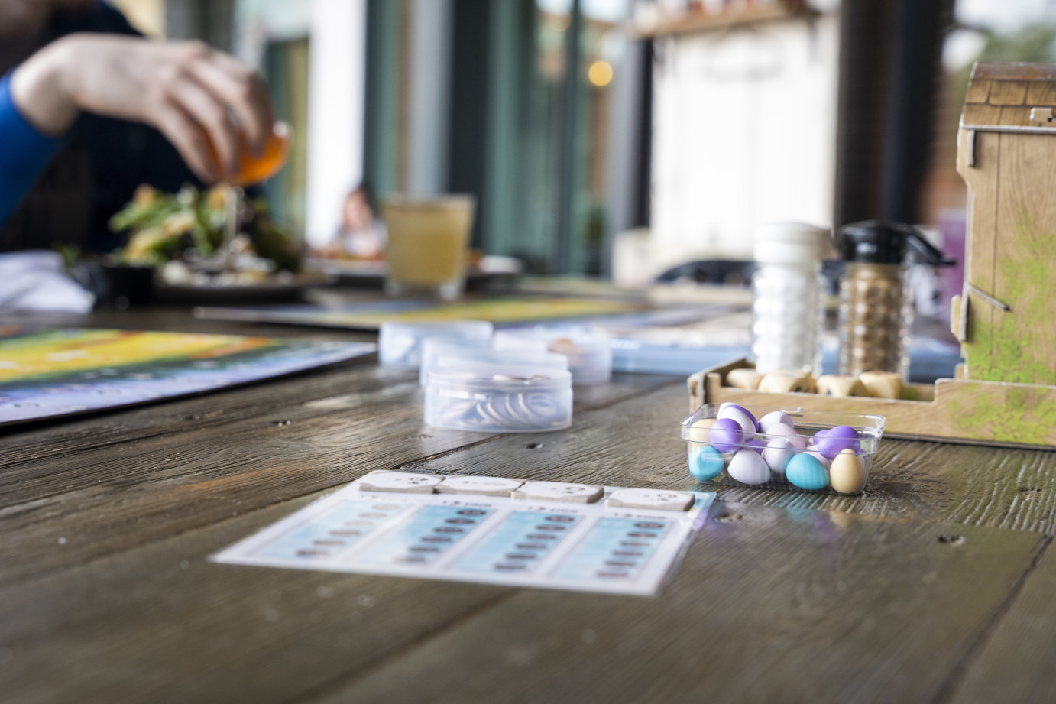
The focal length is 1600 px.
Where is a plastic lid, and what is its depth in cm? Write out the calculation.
Location: (481, 355)
Opposite edges: (422, 354), (567, 358)
Size in pixels = sqrt((567 - 422)^2 + (358 - 354)^2) = 145 px
Actual size: about 7.2 cm
Distance = focal length * actual size / size in pixels = 1600 * 7.2 / 145 = 79.4 cm
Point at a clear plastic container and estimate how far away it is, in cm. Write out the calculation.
Location: (782, 449)
Opposite edges: (685, 442), (873, 452)
Size in pixels = sqrt((873 - 685)^2 + (452 - 442)^2) = 188 px
Actual size: about 7.3 cm
Distance = focal length * actual size / size in pixels = 1600 * 7.3 / 188 = 62.1 cm
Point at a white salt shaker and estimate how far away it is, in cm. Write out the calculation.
Location: (789, 297)
Opposite edges: (785, 368), (791, 223)
Size in pixels = sqrt((791 - 785)^2 + (368 - 223)^2) = 145 px
Actual size: about 7.6 cm
Distance = focal length * actual size / size in pixels = 1600 * 7.6 / 145 = 83.9 cm
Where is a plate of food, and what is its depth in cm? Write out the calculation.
Location: (210, 248)
Opposite edges: (111, 222), (333, 277)
Size in pixels = sqrt((333 - 111)^2 + (277 - 222)^2) = 229 px
Actual size: about 19.2 cm
Distance = focal length * actual size / size in pixels = 1600 * 19.2 / 229 = 134.1 cm
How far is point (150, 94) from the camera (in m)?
1.202
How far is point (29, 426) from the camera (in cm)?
70.0
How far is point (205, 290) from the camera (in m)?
1.236
